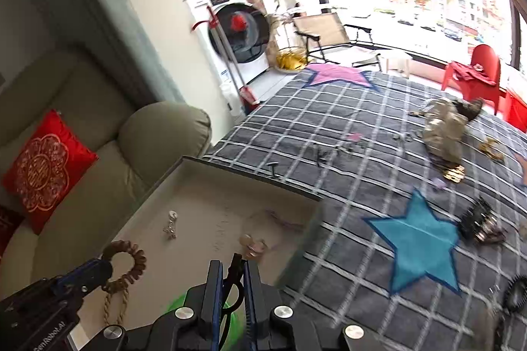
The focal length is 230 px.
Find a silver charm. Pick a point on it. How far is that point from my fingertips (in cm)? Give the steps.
Where the fingertips would meet: at (232, 274), depth ≈ 12.9 cm
Silver charm: at (172, 216), depth ≈ 29.8 cm
Forward = object depth − fingertip depth = 29.8 − 12.9 = 16.9 cm
Right of the fingertips ≈ -7.6 cm
Down from the fingertips ≈ -2.8 cm
Total distance = √(forward² + right² + down²) = √(16.9² + (-7.6)² + (-2.8)²) = 18.7 cm
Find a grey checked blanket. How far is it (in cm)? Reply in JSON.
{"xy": [339, 281], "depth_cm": 19.2}
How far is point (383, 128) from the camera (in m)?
0.283
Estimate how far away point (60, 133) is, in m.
0.731
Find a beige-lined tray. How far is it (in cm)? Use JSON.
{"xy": [217, 201], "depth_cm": 29.3}
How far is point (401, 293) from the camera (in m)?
0.161
